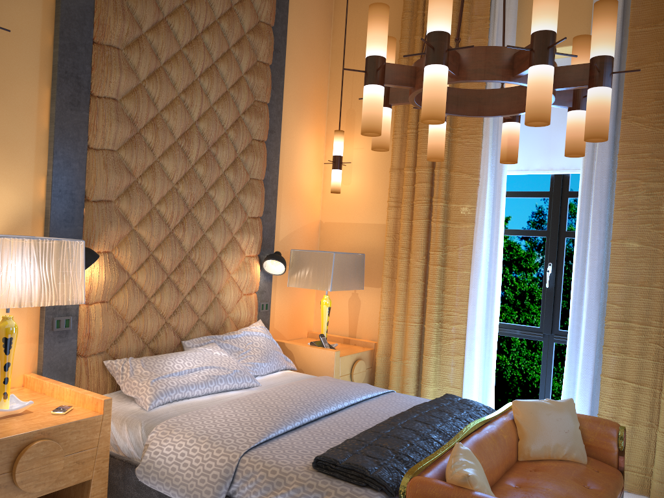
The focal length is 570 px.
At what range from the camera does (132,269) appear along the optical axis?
137 inches

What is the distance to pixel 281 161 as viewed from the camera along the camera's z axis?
15.5ft

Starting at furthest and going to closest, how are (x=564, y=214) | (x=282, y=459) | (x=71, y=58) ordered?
(x=564, y=214) > (x=71, y=58) > (x=282, y=459)

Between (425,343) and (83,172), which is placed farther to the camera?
(425,343)

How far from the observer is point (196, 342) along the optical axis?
3.88 metres

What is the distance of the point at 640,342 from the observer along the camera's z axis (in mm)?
3699

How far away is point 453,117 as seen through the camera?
4.41m

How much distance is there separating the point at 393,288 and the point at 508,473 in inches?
79.3

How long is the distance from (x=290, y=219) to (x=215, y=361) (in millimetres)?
1645

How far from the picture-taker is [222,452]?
258 cm

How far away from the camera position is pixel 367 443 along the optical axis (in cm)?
257

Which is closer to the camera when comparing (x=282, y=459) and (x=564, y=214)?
(x=282, y=459)

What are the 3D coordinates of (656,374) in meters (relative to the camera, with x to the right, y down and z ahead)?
(2.06, 0.72, 3.65)

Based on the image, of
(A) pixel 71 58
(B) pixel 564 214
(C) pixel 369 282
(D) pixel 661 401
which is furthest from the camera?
(C) pixel 369 282

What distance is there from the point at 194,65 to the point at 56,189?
1.28m

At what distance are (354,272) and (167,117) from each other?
1853 mm

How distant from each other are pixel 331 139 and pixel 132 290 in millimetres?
2458

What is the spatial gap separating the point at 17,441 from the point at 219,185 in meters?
2.17

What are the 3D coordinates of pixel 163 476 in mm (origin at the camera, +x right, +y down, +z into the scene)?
(-761, 977, 2601)

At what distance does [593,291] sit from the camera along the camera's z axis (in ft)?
12.6

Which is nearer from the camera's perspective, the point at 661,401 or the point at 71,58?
the point at 71,58

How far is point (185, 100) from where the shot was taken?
3742 mm

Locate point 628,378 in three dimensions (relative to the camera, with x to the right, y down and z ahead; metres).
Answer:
(1.93, 0.76, 3.74)
